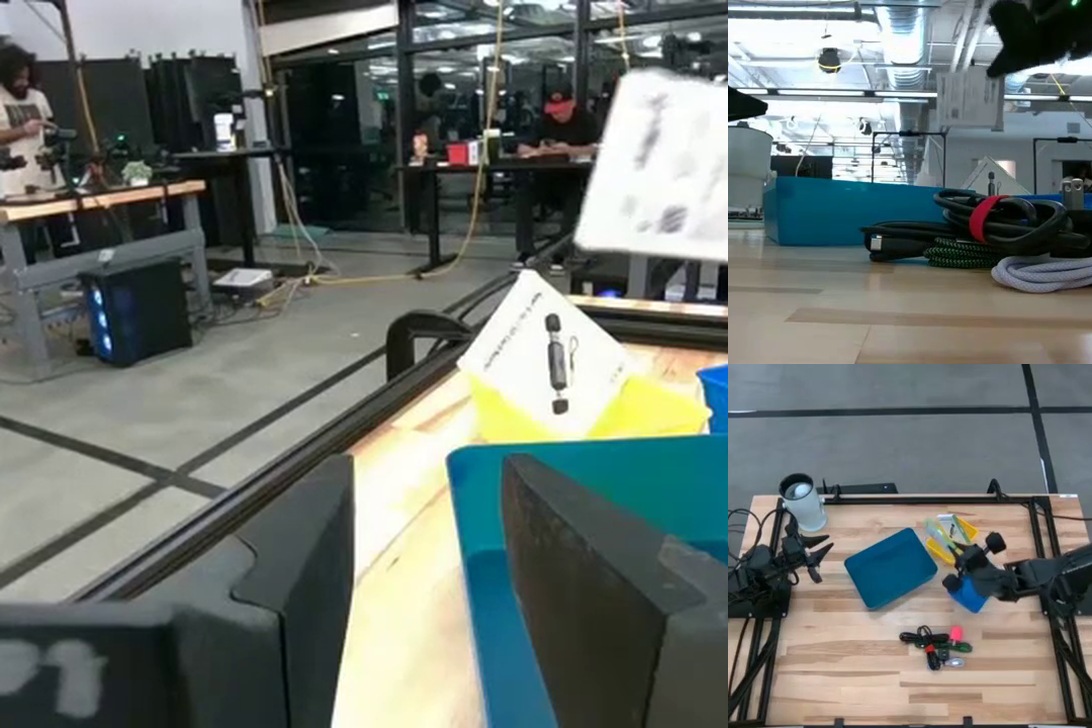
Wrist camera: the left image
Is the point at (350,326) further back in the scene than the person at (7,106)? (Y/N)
Y
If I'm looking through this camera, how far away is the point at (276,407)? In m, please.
approx. 2.655 meters
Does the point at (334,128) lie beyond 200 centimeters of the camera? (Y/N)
Y
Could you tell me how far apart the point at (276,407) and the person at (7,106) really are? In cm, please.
approx. 185.7 centimeters
